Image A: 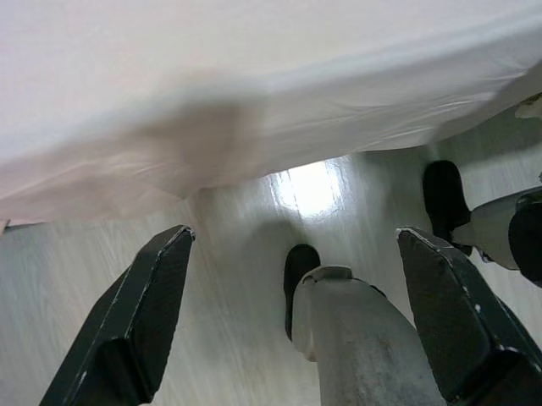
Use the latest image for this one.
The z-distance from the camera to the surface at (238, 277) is sixty-six centimetres.
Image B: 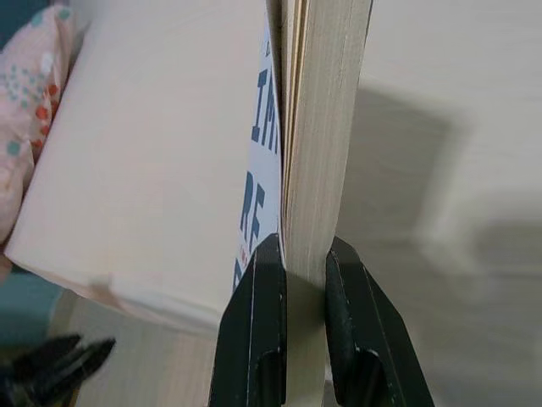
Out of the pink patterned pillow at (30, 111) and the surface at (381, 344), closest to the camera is the surface at (381, 344).
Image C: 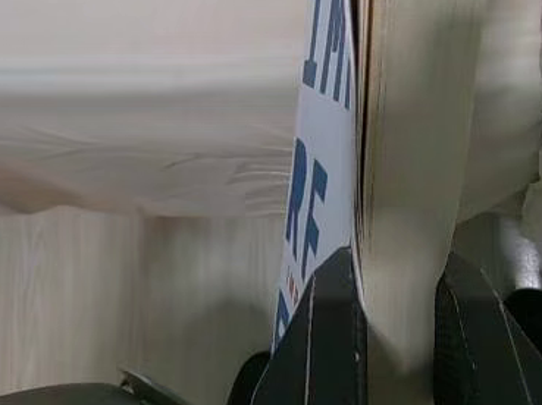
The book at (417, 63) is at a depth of eight centimetres.
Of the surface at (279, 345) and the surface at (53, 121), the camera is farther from the surface at (53, 121).
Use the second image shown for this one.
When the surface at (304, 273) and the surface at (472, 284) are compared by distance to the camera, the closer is the surface at (304, 273).
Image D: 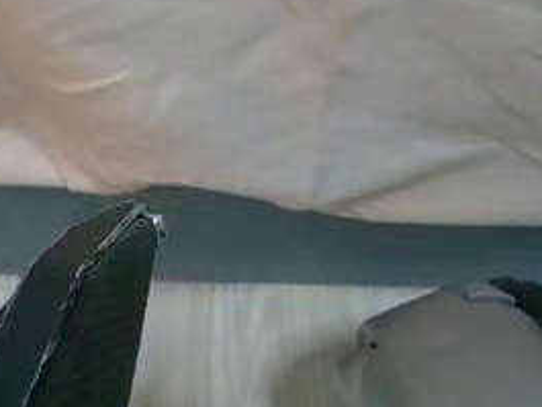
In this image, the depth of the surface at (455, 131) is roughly thirty centimetres.
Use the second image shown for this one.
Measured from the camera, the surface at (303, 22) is eight centimetres away.
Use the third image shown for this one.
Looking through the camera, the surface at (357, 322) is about eight centimetres away.
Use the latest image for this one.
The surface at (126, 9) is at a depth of twenty-seven centimetres.
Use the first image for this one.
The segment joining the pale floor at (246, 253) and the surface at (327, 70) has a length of forty-nine centimetres.
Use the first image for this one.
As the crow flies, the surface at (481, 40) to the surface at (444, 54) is two centimetres.
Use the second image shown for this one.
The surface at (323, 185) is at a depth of eight centimetres.
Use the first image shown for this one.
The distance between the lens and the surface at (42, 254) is sixty-six centimetres.
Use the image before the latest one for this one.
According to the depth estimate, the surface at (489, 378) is seven centimetres from the camera.
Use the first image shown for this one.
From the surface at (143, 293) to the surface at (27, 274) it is seventy-six centimetres.
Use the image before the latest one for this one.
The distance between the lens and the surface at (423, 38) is eight centimetres.
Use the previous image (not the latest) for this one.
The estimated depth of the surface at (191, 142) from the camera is thirty-five centimetres.
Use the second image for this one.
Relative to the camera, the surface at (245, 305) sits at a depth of seven centimetres.
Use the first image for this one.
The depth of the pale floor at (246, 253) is sixty-six centimetres.
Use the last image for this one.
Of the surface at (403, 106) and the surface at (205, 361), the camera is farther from the surface at (205, 361).
